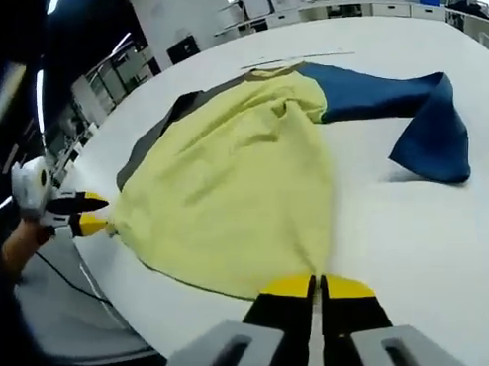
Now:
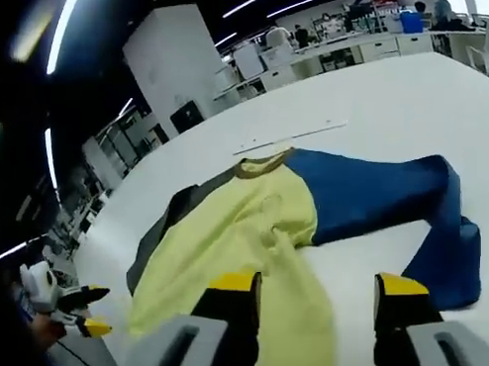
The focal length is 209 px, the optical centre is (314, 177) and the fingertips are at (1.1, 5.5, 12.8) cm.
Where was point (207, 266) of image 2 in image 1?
[211, 142]
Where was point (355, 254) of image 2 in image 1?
[358, 133]
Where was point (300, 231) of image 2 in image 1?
[310, 110]
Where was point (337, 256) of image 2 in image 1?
[342, 132]
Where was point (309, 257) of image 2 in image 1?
[318, 129]
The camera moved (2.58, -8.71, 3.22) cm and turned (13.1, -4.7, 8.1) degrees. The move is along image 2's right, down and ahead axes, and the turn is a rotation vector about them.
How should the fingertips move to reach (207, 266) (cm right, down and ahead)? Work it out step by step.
Match in image 1: (211, 142)
Lens distortion: too large to triangulate
Depth ≈ 23.8 cm
Right of the camera ≈ -14.5 cm
Down from the camera ≈ 12.1 cm
From the fingertips = (right, down, depth) - fingertips = (-14.5, 12.1, 23.8) - (1.1, 5.5, 12.8) = (-15.6, 6.6, 11.0) cm
Between the fingers? no
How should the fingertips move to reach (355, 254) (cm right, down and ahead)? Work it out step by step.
Match in image 1: (358, 133)
Lens distortion: too large to triangulate
Depth ≈ 19.3 cm
Right of the camera ≈ 4.1 cm
Down from the camera ≈ 7.7 cm
From the fingertips = (right, down, depth) - fingertips = (4.1, 7.7, 19.3) - (1.1, 5.5, 12.8) = (3.0, 2.2, 6.5) cm
Between the fingers? no
